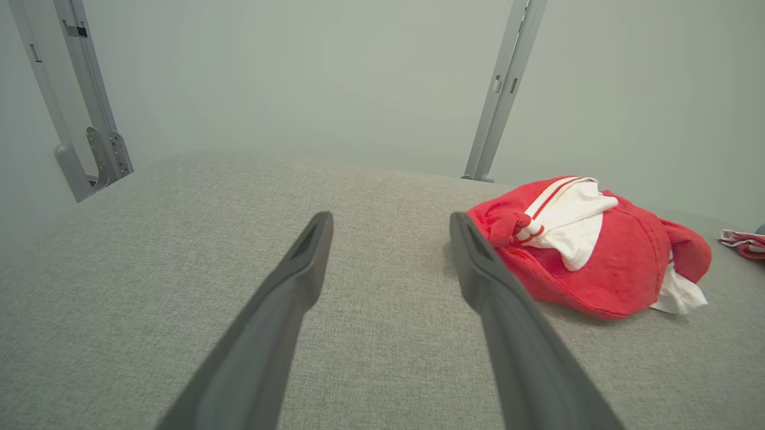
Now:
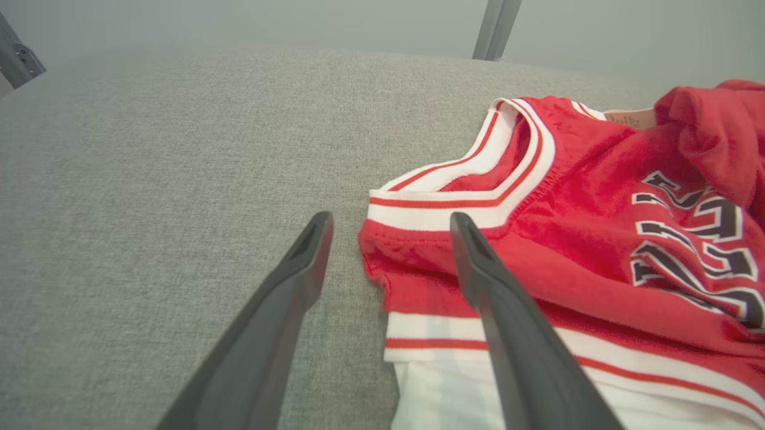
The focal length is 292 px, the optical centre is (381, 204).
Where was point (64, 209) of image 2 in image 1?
[191, 250]
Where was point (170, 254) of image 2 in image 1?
[257, 280]
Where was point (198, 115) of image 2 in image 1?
[272, 203]
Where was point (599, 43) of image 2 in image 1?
[567, 167]
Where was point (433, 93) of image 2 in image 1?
[424, 200]
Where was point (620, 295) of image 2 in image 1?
hidden
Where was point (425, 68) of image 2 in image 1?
[421, 183]
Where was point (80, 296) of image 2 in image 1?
[203, 298]
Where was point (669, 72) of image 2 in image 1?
[632, 191]
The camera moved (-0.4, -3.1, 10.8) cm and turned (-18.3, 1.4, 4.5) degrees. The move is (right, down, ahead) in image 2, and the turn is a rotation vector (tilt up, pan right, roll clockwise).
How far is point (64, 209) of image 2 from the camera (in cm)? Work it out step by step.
Same point in image 1: (191, 250)
Lens distortion: too large to triangulate
Depth: about 15.3 cm
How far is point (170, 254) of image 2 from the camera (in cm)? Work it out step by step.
Same point in image 1: (257, 280)
Lens distortion: small
With the camera's turn undone = (257, 280) rotated by (18.3, -1.4, -4.5) degrees = (256, 195)
Parallax in x = 256 - 170 = 86 px
Pixels from centre = 256 - 381 = -125 px
Depth = (focal length * move right - pixels from centre * move ahead) / parallax = (292 * (-0.4) - (-125) * 10.8) / 86 = (-116.8 - (-1350)) / 86 = 1233.2 / 86 = 14.3 cm
